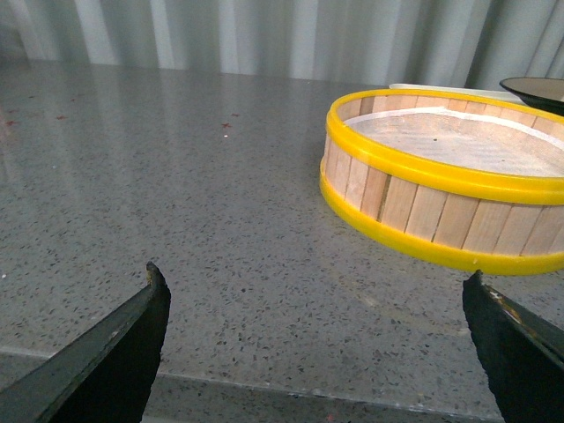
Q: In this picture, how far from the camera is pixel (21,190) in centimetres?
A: 29.0 cm
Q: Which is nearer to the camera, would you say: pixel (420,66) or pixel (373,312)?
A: pixel (373,312)
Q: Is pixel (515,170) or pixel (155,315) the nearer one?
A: pixel (155,315)
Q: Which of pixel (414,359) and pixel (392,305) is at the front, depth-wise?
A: pixel (414,359)
